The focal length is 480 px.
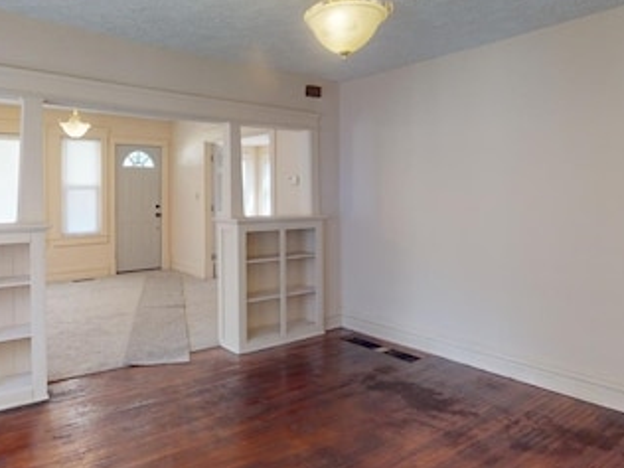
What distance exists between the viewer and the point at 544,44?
380 centimetres

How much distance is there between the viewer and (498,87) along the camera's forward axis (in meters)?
4.05

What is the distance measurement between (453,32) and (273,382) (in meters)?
2.91

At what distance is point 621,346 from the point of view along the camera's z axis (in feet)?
11.7

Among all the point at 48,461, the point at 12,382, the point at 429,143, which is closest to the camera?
the point at 48,461

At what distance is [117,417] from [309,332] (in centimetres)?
232

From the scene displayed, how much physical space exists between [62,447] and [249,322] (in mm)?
2358

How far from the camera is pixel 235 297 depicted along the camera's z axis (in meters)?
4.24

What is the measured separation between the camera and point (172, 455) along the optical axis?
247 cm

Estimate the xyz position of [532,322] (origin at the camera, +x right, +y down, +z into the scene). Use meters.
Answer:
(1.58, 0.67, 3.95)

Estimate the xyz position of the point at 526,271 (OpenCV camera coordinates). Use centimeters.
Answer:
(155, 29, 399)

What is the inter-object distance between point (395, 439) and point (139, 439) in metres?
1.47

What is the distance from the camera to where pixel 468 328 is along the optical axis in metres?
4.30

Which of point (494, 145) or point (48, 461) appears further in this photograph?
point (494, 145)

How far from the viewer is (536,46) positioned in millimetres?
3842

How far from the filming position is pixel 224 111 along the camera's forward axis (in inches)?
165

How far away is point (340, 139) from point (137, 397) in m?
3.30

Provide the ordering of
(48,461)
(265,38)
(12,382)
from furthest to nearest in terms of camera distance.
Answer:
(265,38) → (12,382) → (48,461)

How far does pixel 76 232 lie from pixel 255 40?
16.6ft

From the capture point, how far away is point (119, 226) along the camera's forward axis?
303 inches

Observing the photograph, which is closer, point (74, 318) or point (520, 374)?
point (520, 374)

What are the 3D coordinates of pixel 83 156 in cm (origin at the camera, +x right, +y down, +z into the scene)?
(-370, -124, 715)
